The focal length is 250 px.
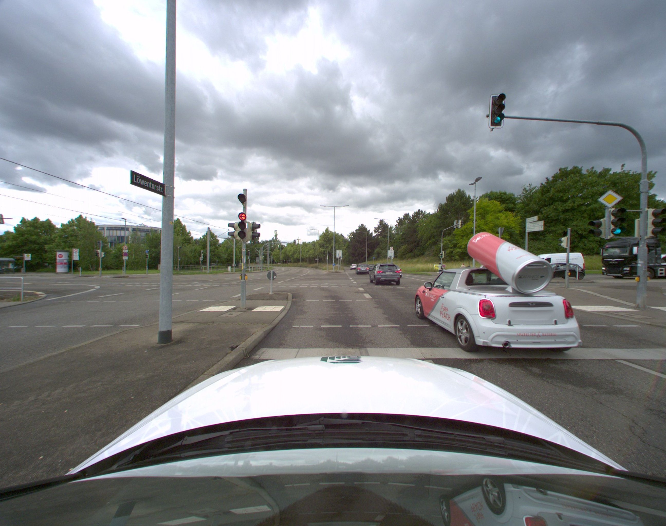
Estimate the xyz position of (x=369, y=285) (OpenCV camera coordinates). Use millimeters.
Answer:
(2159, 1607, 16961)

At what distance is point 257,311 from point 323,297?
3829 millimetres

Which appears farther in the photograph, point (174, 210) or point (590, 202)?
point (590, 202)

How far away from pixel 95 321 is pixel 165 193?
16.8 ft

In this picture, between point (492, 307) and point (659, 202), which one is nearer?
point (492, 307)

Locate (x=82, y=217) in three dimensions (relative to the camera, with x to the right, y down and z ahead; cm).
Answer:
(-5632, -951, 5499)

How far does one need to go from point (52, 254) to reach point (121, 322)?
7166 cm

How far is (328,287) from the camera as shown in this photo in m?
15.2

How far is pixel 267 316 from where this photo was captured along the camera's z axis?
276 inches

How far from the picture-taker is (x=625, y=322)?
6116mm

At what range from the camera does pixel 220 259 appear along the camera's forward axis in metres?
71.1

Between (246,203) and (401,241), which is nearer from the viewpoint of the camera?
(246,203)

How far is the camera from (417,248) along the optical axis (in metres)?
68.8

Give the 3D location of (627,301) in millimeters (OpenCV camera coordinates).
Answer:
(10664, 1440, 9185)

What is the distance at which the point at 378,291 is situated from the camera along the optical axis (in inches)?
517

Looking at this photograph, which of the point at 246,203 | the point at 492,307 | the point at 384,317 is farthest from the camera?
the point at 246,203

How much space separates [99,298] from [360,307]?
12412 millimetres

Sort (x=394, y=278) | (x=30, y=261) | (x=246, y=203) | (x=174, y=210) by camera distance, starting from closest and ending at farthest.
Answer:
(x=174, y=210), (x=246, y=203), (x=394, y=278), (x=30, y=261)

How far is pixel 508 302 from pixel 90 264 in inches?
2488

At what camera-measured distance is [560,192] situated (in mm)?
43446

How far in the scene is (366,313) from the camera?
7.41 m

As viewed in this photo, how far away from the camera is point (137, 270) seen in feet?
156

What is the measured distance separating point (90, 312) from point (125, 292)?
7.45 m
